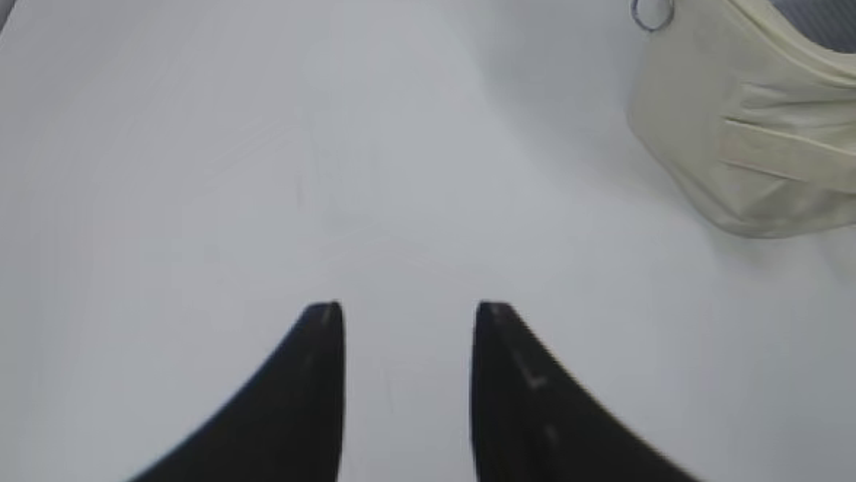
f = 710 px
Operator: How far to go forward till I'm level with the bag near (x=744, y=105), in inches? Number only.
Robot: 11.1
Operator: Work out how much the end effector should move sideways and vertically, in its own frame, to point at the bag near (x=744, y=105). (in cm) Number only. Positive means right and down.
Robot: [+19.1, +4.3]
